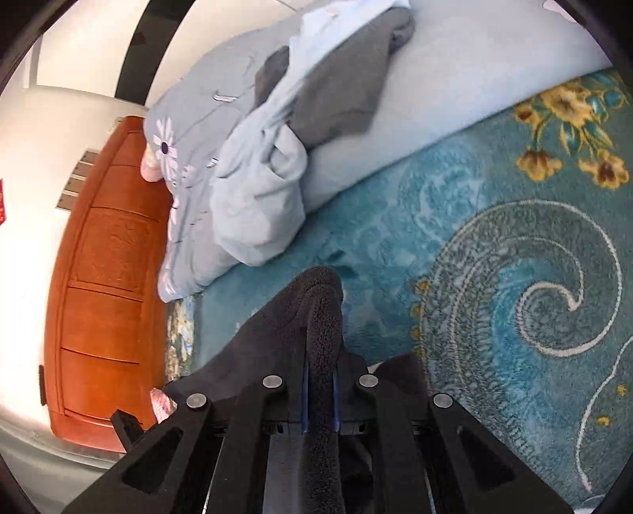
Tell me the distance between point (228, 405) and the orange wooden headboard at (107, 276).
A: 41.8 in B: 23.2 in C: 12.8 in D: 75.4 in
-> A
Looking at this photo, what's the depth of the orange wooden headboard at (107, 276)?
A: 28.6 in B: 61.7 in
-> A
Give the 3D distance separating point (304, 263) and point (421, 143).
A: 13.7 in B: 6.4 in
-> B
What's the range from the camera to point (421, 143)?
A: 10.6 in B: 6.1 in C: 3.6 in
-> B
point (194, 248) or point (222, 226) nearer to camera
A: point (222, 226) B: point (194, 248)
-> A
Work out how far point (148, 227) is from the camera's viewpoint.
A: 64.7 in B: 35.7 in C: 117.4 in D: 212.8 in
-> B
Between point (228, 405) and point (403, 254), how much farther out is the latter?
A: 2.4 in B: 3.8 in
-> B
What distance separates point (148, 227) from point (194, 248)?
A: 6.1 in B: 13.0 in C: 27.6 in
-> C
